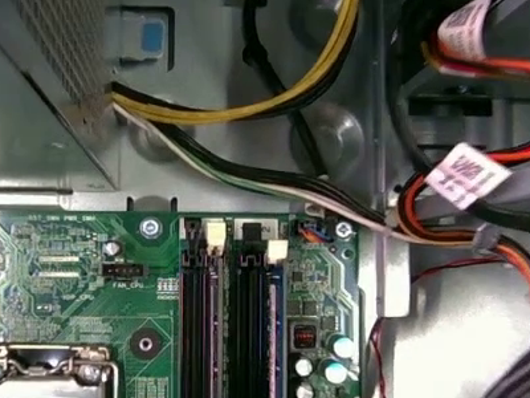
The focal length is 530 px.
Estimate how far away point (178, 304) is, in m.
0.20
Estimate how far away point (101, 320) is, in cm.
19.8
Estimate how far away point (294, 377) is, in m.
0.19
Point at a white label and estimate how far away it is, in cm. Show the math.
Pixel: (468, 174)
Edges: (447, 155), (485, 194)
Size in the image = √((485 − 447)² + (194 − 155)²) = 54 px
Physical size ≈ 1.4 cm
Depth = focal length × physical size / size in the image = 530 × 1.4 / 54 = 13.7 cm
